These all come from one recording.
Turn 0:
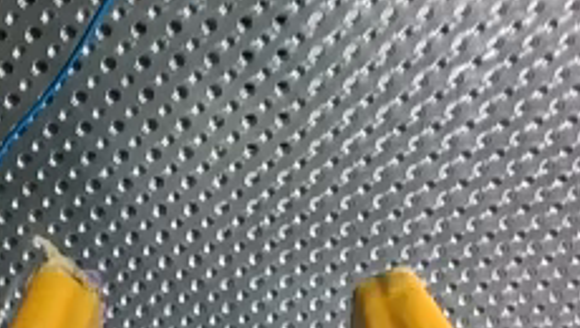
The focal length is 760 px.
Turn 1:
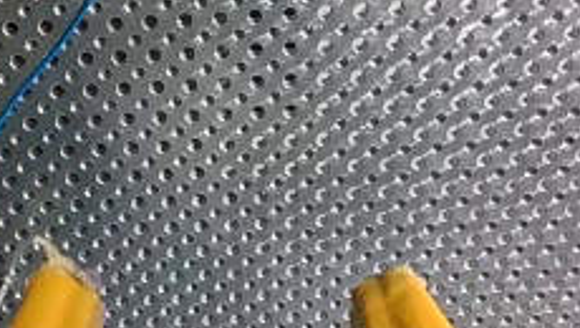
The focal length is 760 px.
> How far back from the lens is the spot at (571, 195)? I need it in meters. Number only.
0.508
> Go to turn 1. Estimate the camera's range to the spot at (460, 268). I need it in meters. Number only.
0.530
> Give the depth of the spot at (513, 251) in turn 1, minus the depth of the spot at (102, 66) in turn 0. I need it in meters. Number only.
0.096
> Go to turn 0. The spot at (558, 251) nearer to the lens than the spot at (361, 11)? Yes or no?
No.
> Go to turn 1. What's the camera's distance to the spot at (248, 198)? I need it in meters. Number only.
0.490
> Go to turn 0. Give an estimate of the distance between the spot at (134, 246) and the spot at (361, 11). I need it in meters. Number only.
0.206
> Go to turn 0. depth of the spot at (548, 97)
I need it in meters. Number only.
0.462
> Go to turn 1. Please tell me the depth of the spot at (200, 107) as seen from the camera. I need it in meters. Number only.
0.457
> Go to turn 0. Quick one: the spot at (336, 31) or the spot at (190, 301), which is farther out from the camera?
spot at (190, 301)
